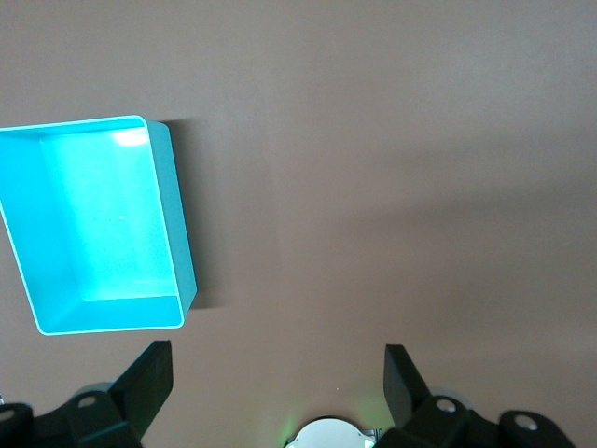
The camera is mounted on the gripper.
Checking the surface at column 347, row 175 against the surface at column 78, row 398, the farther from the camera turns out to be the surface at column 347, row 175.
The actual distance between the surface at column 524, row 336 and the surface at column 347, row 175 is close to 0.447 meters.
Looking at the surface at column 317, row 49 and the surface at column 405, row 341, what sits nearer the lens is the surface at column 317, row 49.
The surface at column 78, row 398 lies at a distance from the surface at column 317, row 49 of about 0.552 meters.
Seen from the camera, the surface at column 116, row 112 lies at a depth of 0.579 meters.
Seen from the camera, the surface at column 524, row 336 lies at a depth of 0.663 meters.
